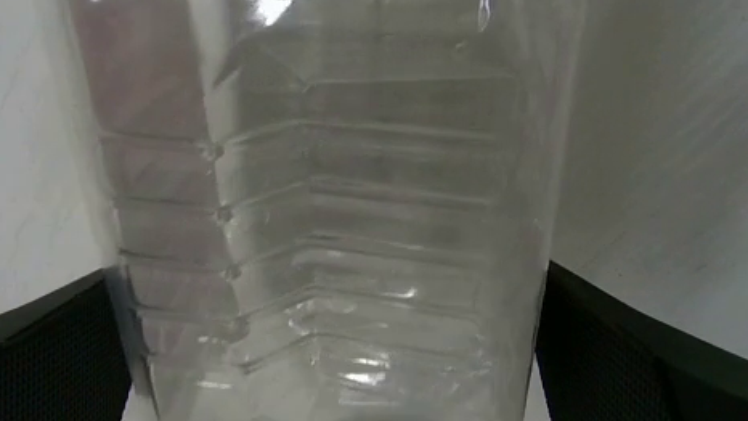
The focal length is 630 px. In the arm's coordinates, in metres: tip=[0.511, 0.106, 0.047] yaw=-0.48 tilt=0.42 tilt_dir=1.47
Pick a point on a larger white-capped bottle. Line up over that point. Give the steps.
Larger white-capped bottle: pixel (321, 4)
Where the gripper would land: (359, 219)
Offset right in the image: about -0.009 m
Offset up in the image: about 0.057 m
Image right, in the arm's axes = (cos(yaw), sin(yaw)) = (cos(-0.48), sin(-0.48)) = (0.887, -0.462)
Image up, in the arm's axes = (-sin(yaw), cos(yaw)) = (0.462, 0.887)
Move = offset right * image right + offset up * image up = -0.009 * (0.887, -0.462) + 0.057 * (0.462, 0.887) = (0.018, 0.055) m
New position = tip + move = (0.511, 0.106) + (0.018, 0.055) = (0.529, 0.161) m
Distance to move = sqrt(0.018^2 + 0.055^2) = 0.058 m
Lined up to begin with (within 0.02 m)? 0.058 >= 0.02, so no
